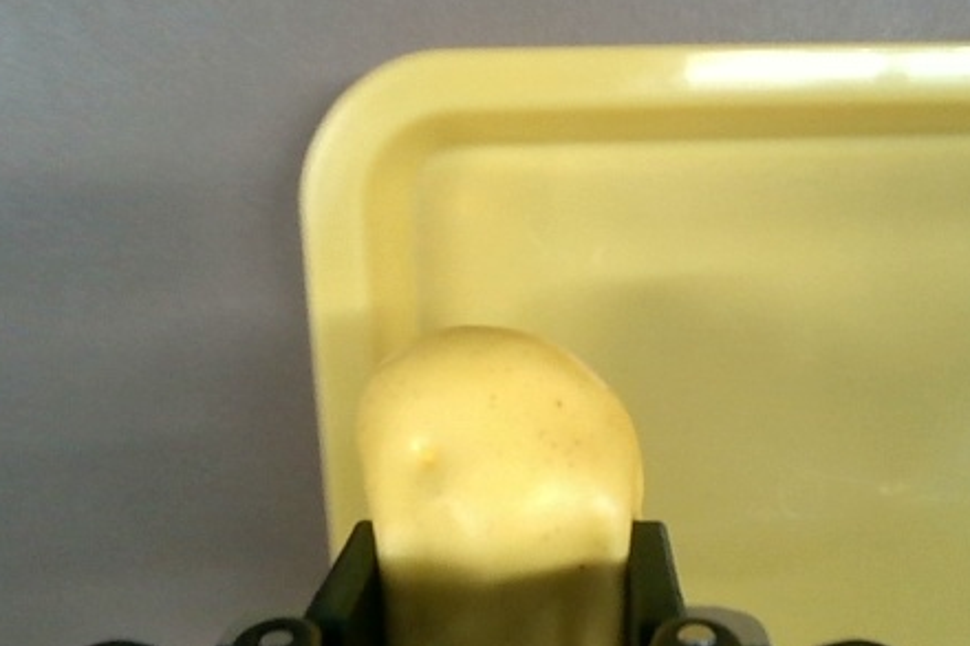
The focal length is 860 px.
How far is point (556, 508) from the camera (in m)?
0.14
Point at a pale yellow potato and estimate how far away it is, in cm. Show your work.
Pixel: (497, 439)
Edges: (381, 570), (627, 555)
Span in pixels = sqrt((627 - 381)^2 + (570 - 555)^2) = 246 px
True span ≈ 4.1 cm
Distance from the camera = focal length * true span / span in pixels = 860 * 4.1 / 246 = 14.3 cm
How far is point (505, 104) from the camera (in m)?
0.21
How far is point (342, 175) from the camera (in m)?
0.21
